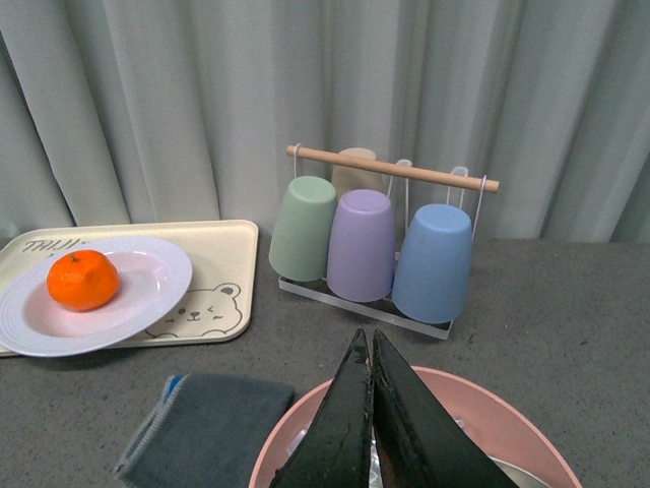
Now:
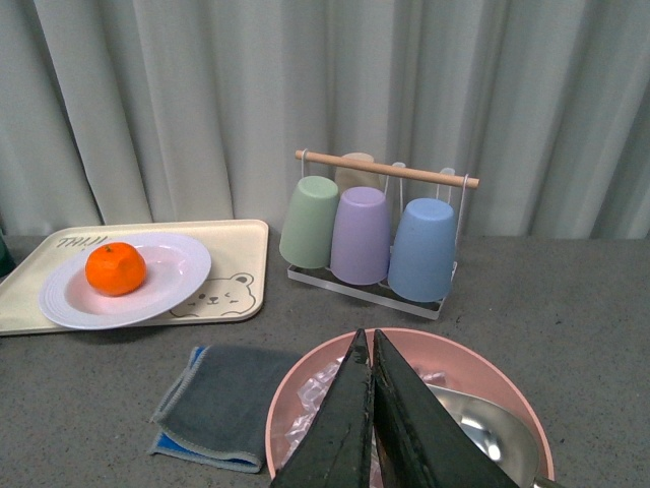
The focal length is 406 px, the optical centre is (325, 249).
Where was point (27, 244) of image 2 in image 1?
out of view
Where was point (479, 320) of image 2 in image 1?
[495, 340]
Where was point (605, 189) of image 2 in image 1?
[631, 189]
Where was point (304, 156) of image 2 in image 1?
[296, 152]
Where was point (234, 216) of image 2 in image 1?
[220, 215]
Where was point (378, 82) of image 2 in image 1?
[381, 68]
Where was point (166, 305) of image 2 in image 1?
[139, 324]
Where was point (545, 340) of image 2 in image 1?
[570, 364]
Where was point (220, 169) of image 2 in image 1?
[204, 165]
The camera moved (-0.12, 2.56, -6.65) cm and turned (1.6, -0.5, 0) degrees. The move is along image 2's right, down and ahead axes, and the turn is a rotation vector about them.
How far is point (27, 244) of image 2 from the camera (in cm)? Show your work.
In image 1: out of view, so can't triangulate
Depth ~ 71.3 cm
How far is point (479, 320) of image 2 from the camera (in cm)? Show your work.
In image 1: (495, 340)
Lens distortion: small
Corrected for the turn = (495, 340) rotated by (-1.6, 0.5, 0) degrees = (500, 352)
Shift in y = 352 - 320 = 32 px
Pixels from centre = 352 - 249 = 103 px
Depth = (focal length * move down - pixels from centre * move ahead) / shift = (406 * 2.56 - 103 * (-6.65)) / 32 = (1039.36 - (-684.95)) / 32 = 1724.31 / 32 = 53.9 cm
